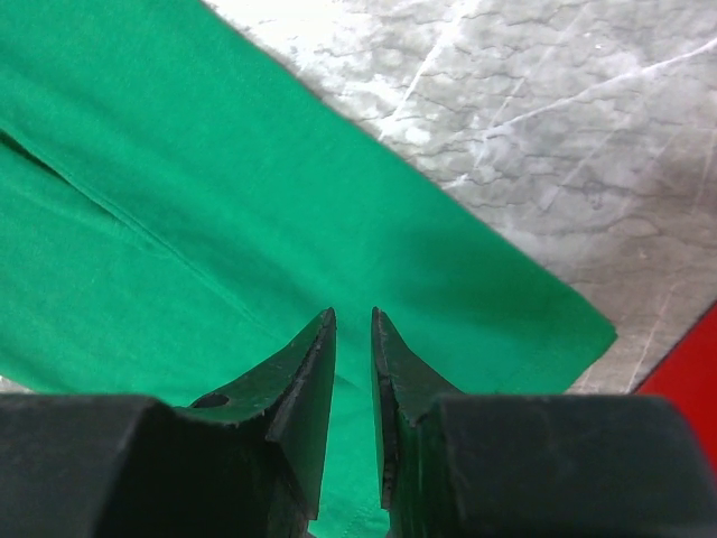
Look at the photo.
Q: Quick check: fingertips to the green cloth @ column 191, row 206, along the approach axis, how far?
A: 6 cm
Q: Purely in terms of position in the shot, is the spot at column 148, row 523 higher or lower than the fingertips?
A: lower
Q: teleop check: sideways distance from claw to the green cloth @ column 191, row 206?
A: 7 cm left
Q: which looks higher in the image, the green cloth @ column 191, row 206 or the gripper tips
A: the green cloth @ column 191, row 206
